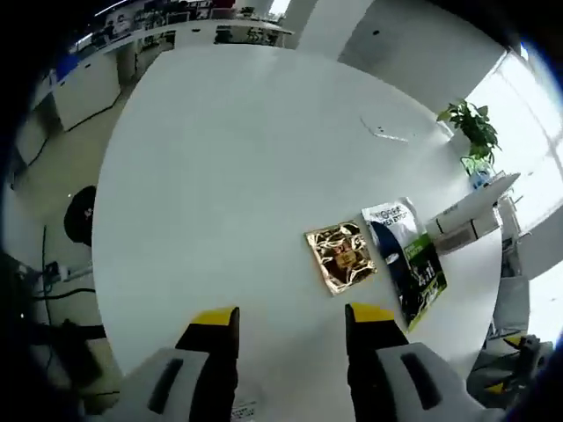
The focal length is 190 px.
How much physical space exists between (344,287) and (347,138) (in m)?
0.216

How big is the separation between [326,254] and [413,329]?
14.0 cm

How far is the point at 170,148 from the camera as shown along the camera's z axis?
0.513 ft

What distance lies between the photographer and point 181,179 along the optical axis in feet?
0.480

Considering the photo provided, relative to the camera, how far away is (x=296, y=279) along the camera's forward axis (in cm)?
14.1

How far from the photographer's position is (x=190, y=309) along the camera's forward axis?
0.107 meters

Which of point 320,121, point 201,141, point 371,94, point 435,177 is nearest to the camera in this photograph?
point 201,141

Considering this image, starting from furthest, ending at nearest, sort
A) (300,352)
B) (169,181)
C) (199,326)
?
(169,181) > (300,352) > (199,326)

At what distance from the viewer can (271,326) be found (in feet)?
0.391

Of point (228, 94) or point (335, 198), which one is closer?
point (335, 198)

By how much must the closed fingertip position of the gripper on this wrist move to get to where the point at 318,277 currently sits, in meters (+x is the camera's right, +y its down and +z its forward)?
(0.026, -0.005, 0.023)

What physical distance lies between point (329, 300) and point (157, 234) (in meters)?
0.150

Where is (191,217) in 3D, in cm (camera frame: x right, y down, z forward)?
(-8.0, -0.4, 13.6)

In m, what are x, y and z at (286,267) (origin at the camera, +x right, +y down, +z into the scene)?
(-0.003, 0.036, 0.143)

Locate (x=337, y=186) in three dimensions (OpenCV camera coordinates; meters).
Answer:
(0.052, -0.039, 0.199)

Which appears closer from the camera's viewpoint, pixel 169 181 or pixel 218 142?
pixel 169 181

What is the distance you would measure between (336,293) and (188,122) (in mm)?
247

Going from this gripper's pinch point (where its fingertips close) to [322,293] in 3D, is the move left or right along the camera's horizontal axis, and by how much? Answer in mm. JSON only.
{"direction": "right", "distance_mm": 29}

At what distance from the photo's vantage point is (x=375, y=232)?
0.606 ft

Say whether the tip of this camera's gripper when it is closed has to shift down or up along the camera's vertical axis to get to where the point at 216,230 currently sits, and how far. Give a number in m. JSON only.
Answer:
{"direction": "up", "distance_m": 0.044}

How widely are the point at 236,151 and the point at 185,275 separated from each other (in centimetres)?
13.1

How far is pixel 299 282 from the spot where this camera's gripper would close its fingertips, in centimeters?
1.9

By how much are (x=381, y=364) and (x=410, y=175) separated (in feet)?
1.057

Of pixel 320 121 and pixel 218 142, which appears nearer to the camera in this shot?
pixel 218 142

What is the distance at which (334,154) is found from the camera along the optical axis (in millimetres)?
224

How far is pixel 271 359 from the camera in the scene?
10.7cm

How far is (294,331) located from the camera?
12.2 cm
